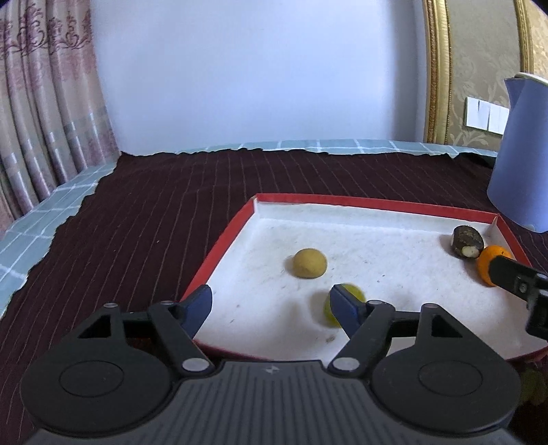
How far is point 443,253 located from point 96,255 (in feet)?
1.409

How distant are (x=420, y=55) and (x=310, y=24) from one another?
1.115ft

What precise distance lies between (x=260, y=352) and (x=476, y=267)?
23.7 cm

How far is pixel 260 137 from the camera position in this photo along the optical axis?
848mm

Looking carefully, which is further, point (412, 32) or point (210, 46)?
point (210, 46)

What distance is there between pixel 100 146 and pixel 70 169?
10.01 inches

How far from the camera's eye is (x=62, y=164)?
2.279 feet

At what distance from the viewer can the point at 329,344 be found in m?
0.177

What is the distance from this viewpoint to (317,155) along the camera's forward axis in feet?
1.565

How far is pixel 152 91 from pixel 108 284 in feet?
2.798

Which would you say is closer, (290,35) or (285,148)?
(285,148)

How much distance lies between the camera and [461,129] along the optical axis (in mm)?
562

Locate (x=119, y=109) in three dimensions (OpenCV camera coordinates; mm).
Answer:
(-651, -506, 866)

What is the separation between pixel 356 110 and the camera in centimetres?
72.1

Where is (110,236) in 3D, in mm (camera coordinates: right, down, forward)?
(-235, 13, 322)

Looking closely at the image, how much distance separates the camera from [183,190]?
410mm

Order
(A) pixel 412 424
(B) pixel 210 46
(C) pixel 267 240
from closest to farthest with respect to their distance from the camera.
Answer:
(A) pixel 412 424, (C) pixel 267 240, (B) pixel 210 46

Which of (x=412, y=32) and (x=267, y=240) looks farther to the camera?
(x=412, y=32)

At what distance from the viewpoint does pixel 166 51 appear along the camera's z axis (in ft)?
2.295

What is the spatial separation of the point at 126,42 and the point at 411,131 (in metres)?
1.104

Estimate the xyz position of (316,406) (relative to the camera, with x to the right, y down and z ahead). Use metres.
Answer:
(0.010, 0.039, 0.046)

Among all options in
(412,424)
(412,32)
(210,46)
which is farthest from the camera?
(210,46)

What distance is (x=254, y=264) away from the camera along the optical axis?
0.255 metres
